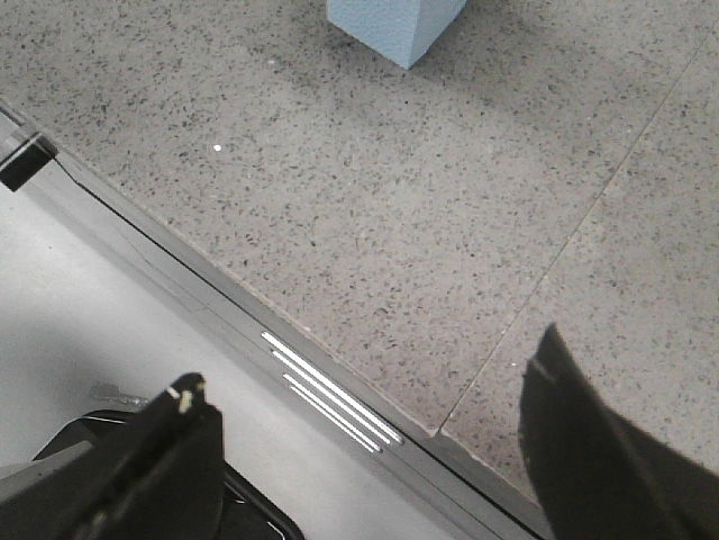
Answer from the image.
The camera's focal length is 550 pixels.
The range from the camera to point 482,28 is 33 centimetres.
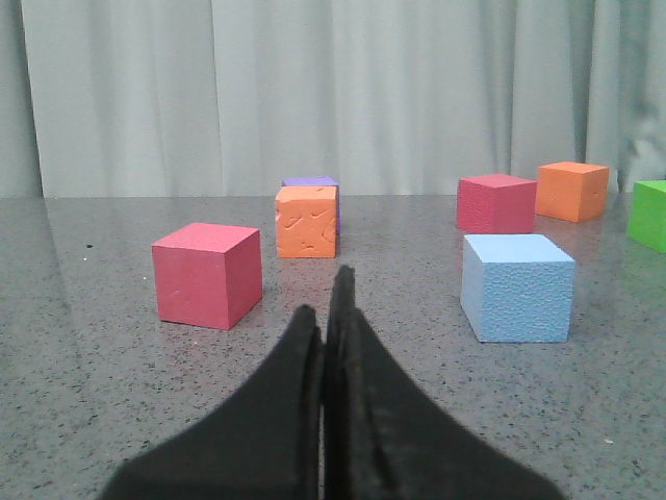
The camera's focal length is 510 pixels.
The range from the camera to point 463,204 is 60 centimetres.
